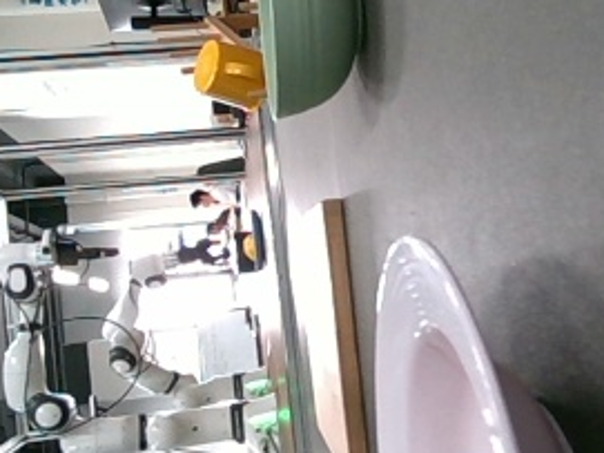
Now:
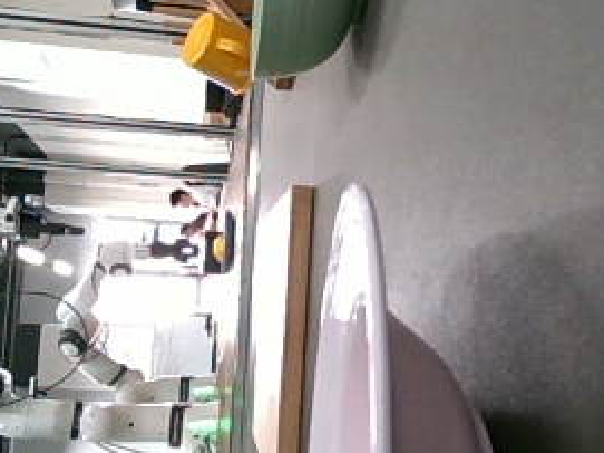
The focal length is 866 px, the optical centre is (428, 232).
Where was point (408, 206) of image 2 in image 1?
[436, 228]
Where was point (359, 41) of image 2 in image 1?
[365, 70]
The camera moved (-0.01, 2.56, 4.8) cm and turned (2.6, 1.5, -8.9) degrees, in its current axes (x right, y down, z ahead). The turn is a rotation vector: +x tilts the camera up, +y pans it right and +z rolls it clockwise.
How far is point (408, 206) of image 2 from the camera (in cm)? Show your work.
In image 1: (436, 228)
Lens distortion: small
Corrected for the turn = (436, 228) rotated by (-2.6, -1.5, 8.9) degrees = (411, 267)
Shift in y = 267 - 206 = 61 px
Pixels from centre = 267 - 232 = 35 px
Depth = (focal length × move down - pixels from centre × move ahead) / shift = (866 × 2.56 - 35 × 4.8) / 61 = (2216.96 - 168) / 61 = 2048.96 / 61 = 33.6 cm
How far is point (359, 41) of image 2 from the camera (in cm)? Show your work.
In image 1: (365, 70)
Lens distortion: small
Corrected for the turn = (365, 70) rotated by (-2.6, -1.5, 8.9) degrees = (365, 100)
Shift in y = 100 - 41 = 59 px
Pixels from centre = 100 - 232 = -132 px
Depth = (focal length × move down - pixels from centre × move ahead) / shift = (866 × 2.56 - (-132) × 4.8) / 59 = (2216.96 - (-633.6)) / 59 = 2850.56 / 59 = 48.3 cm
